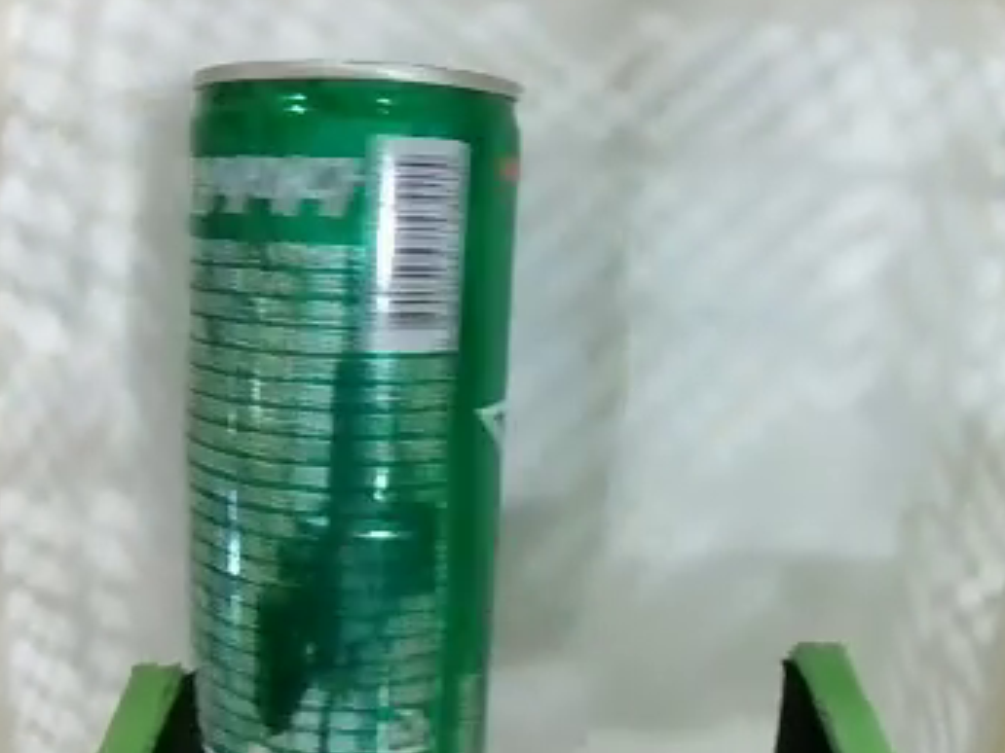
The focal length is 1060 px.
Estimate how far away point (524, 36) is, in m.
0.184
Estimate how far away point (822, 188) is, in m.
0.191
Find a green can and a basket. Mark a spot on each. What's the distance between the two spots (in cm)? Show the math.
Green can: pixel (354, 182), depth ≈ 13.6 cm
Basket: pixel (956, 24), depth ≈ 18.5 cm
Gap across the image ≈ 11.7 cm
Depth gap = 18.5 - 13.6 = 4.9 cm
Distance = √(gap across the image² + depth gap²) = √(11.7² + 4.9²) = 12.7 cm
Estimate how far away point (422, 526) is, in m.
0.148
